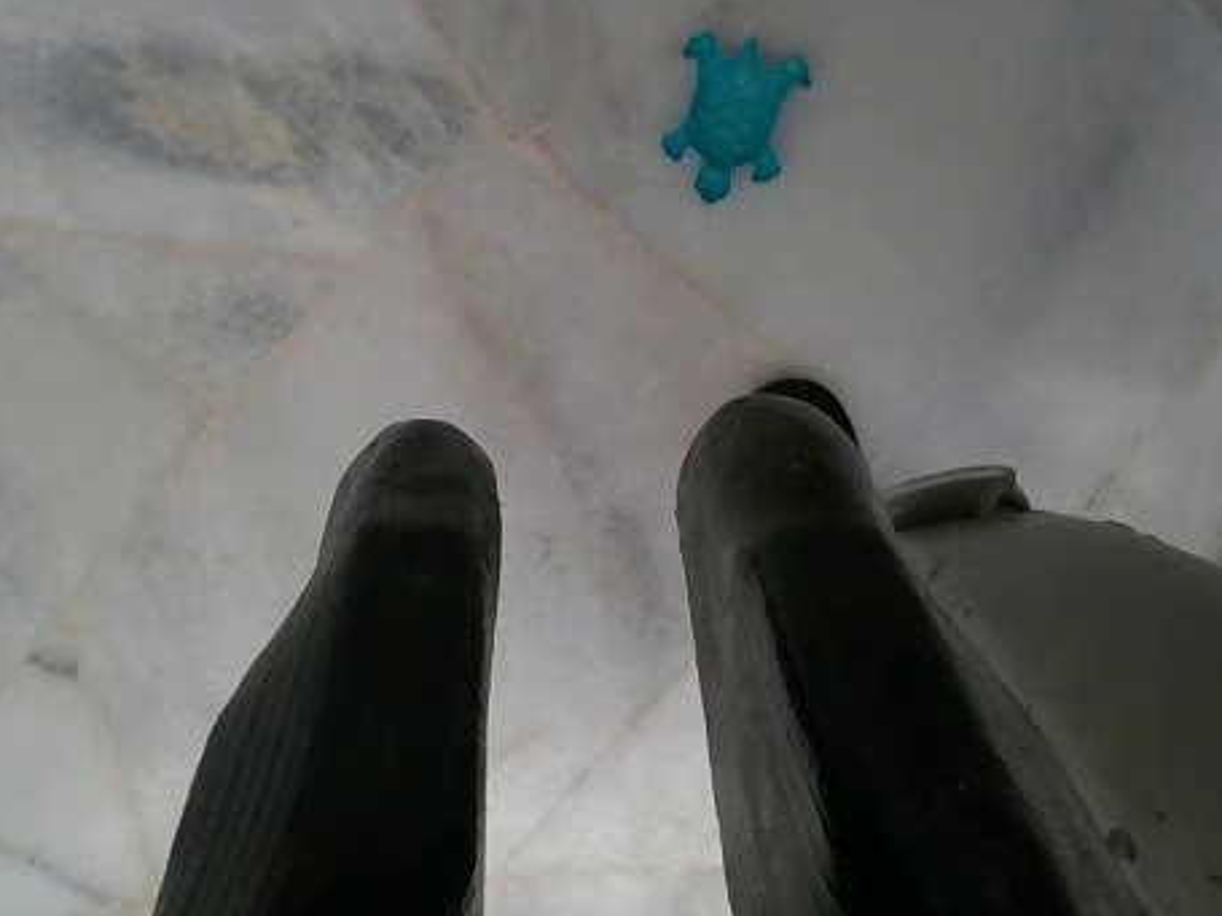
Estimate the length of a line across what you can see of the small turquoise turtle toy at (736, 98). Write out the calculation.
True span ≈ 9.0 cm
Endpoints: (701, 197), (757, 43)
Span in the image = sqrt((757 - 701)^2 + (197 - 43)^2) = 164 px
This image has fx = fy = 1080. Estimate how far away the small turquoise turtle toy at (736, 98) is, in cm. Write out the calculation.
Distance from the camera = focal length * true span / span in the image = 1080 * 9.0 / 164 = 59.3 cm
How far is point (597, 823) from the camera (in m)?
0.65
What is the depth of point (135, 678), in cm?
67.7
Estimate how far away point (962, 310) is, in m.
0.61
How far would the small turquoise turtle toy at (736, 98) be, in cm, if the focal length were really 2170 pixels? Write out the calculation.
Distance from the camera = focal length * true span / span in the image = 2170 * 9.0 / 164 = 119.1 cm
